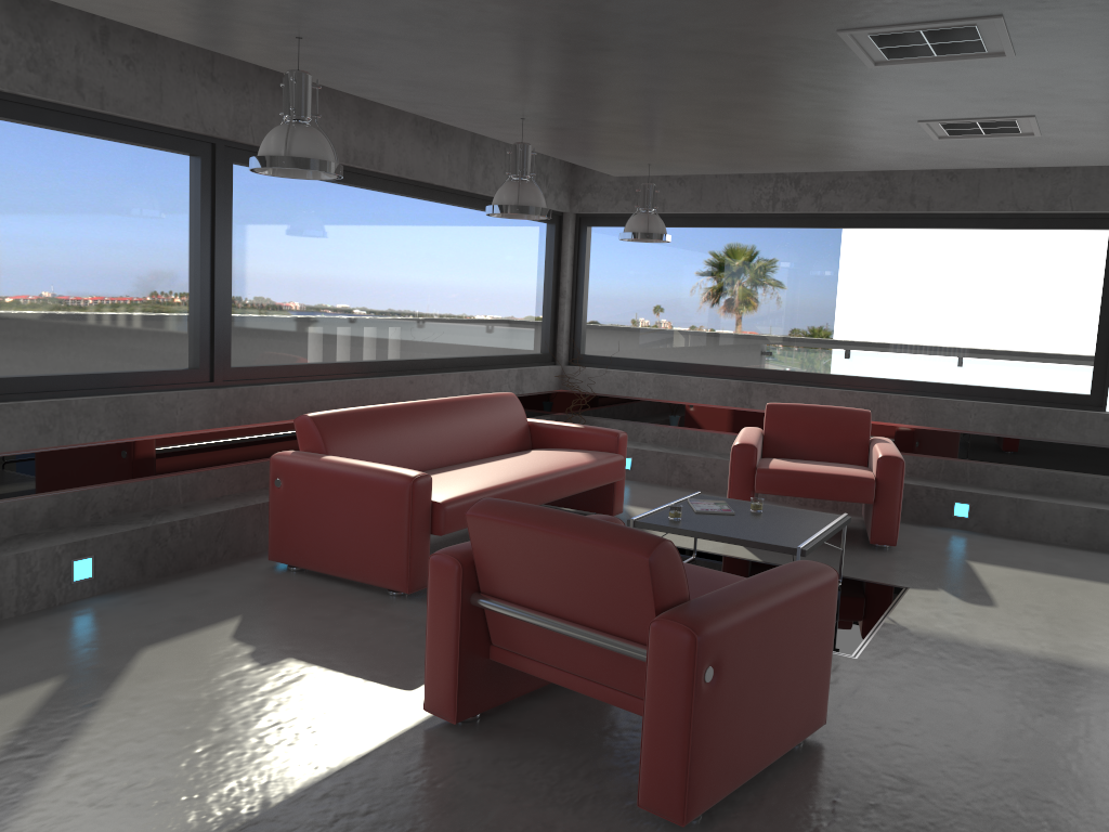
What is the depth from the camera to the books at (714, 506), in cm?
572.3
